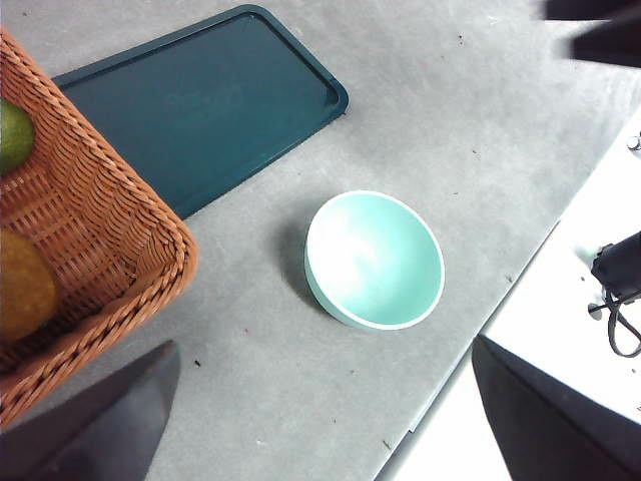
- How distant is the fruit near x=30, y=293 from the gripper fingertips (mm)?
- My estimate: 233 millimeters.
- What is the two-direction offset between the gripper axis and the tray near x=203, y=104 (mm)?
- Aligning the claw with the tray near x=203, y=104 in the gripper frame takes 119 millimeters left and 41 millimeters up.
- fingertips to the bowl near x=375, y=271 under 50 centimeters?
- Yes.
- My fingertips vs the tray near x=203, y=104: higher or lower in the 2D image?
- The fingertips are lower in the 2D image.
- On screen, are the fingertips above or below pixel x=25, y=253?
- The fingertips appear below pixel x=25, y=253 in the photo.
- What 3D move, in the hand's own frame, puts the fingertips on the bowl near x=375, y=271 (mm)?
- The fingertips will meet the bowl near x=375, y=271 after a gripper-frame move of 43 millimeters right, 104 millimeters down and 284 millimeters forward.
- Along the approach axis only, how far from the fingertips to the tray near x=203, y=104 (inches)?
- 13.6 inches more.
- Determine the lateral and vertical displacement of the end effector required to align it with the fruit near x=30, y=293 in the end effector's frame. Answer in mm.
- The gripper should go 179 millimeters left and 54 millimeters down.
